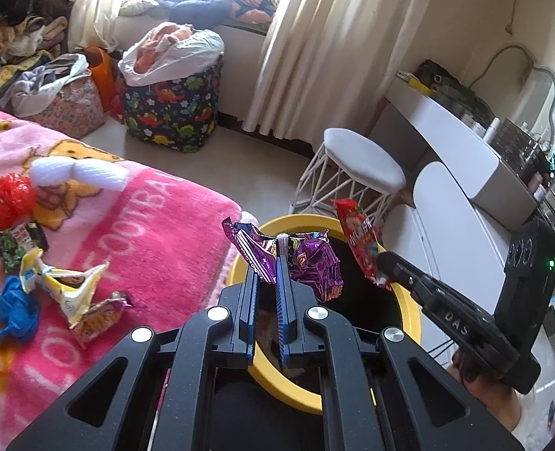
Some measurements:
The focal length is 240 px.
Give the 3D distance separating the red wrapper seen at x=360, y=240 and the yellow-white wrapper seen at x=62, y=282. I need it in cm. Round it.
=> Around 29 cm.
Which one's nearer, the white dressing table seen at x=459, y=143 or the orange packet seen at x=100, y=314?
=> The orange packet.
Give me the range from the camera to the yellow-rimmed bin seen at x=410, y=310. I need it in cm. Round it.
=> Around 31 cm.
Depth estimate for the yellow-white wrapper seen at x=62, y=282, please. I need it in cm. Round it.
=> Around 17 cm.
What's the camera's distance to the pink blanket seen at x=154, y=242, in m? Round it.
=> Around 0.27 m.
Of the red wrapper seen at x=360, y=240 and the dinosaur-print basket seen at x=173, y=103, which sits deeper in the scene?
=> The dinosaur-print basket.
